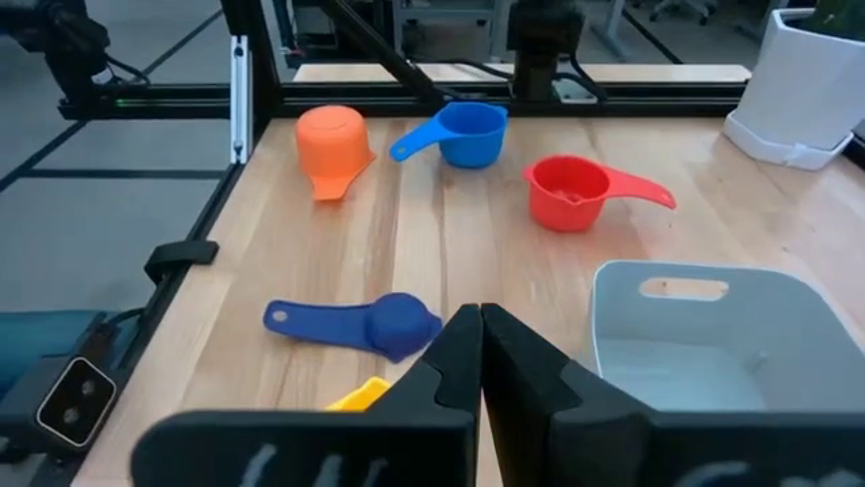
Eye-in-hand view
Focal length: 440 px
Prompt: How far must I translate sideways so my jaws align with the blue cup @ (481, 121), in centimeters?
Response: right 4.3

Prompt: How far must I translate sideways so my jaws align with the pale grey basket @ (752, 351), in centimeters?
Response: right 21.1

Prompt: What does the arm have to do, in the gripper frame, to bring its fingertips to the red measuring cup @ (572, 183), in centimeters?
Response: right 12.5, down 3.8, forward 33.2

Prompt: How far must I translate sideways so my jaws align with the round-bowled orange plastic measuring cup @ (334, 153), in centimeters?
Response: left 11.7

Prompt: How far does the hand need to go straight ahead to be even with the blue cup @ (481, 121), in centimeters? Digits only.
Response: 43.3

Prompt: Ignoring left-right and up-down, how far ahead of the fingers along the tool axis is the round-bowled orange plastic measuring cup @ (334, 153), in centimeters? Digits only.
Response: 37.0

